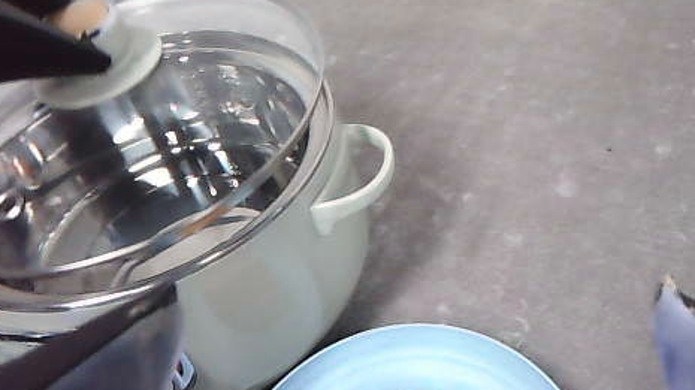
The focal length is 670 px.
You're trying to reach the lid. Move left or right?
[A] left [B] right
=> A
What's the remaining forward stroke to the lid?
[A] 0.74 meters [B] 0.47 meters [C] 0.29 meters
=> C
